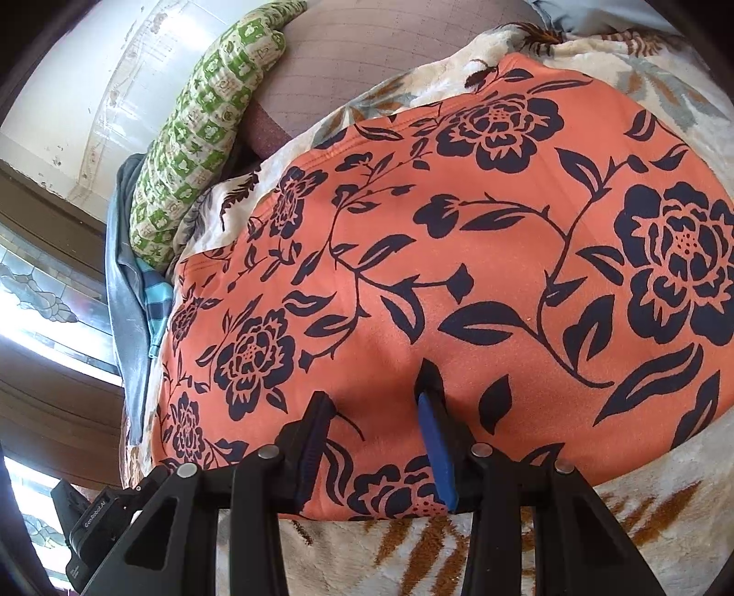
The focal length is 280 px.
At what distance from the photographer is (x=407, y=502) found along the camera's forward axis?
0.317 feet

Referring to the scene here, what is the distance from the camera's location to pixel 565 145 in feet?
0.309

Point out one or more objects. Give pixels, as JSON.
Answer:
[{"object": "window", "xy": [41, 298]}]

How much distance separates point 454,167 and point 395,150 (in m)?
0.061

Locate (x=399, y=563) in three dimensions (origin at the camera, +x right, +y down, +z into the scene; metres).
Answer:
(0.013, 0.115, 0.097)

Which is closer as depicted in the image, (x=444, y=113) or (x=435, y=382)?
(x=435, y=382)

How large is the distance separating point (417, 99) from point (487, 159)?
17.5 centimetres

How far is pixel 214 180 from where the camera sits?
0.389 metres

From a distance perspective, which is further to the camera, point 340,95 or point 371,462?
point 340,95

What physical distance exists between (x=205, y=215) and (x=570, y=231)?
49.8cm

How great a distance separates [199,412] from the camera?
173 millimetres

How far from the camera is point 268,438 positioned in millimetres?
133

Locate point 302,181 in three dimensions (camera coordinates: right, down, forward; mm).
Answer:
(-56, -113, 201)

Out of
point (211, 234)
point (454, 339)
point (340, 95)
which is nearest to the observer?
point (454, 339)

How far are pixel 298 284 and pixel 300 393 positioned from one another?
0.225ft

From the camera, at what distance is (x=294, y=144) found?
320 millimetres

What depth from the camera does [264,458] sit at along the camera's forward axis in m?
0.072

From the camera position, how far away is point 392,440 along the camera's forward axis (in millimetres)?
110
